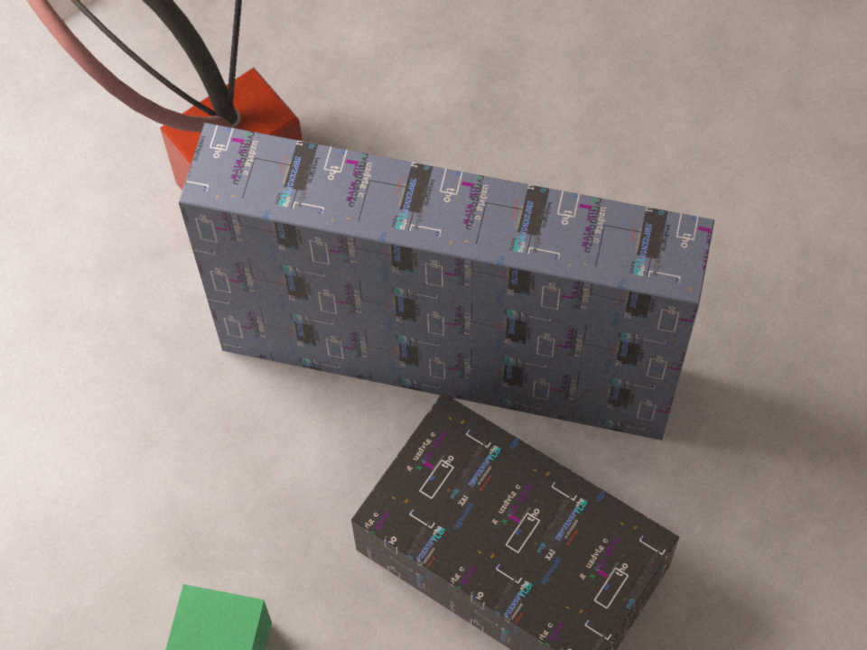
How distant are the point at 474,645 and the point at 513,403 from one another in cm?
16.0

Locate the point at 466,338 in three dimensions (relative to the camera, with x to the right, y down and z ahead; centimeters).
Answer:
(2.0, 0.9, 110.3)

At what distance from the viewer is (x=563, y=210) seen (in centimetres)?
101.6

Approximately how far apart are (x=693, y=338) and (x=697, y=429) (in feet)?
0.21

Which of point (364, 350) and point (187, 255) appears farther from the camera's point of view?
point (187, 255)

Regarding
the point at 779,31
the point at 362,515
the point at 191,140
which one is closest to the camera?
the point at 362,515

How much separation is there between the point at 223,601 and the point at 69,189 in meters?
0.34

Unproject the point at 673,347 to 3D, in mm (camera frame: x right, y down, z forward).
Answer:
(138, 13, 1048)

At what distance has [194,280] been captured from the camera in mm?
1233

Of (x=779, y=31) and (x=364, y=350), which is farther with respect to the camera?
(x=779, y=31)

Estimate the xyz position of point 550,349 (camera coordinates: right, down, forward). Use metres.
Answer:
(0.070, 0.015, 1.089)

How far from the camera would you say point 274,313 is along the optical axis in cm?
113.4

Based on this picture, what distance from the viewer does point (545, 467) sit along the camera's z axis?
1.11m

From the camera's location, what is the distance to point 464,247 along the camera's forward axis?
1007 mm

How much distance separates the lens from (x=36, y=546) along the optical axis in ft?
3.79

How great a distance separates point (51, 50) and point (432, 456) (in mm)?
441

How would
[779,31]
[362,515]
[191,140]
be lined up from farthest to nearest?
[779,31], [191,140], [362,515]

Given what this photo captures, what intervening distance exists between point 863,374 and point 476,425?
27.0 centimetres

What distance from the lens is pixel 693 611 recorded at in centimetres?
113.0

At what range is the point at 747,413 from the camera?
3.889ft

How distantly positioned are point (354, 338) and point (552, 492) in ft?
0.52

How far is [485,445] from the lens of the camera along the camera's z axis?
111.3 cm
